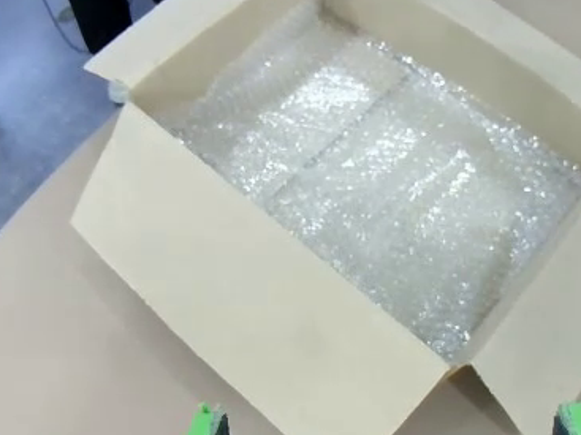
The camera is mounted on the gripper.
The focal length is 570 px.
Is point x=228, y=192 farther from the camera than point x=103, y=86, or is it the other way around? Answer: Point x=103, y=86
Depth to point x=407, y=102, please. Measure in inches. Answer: About 22.1 in
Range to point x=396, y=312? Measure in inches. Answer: About 18.5 in
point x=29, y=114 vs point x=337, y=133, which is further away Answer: Point x=29, y=114
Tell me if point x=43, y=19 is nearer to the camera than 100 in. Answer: Yes
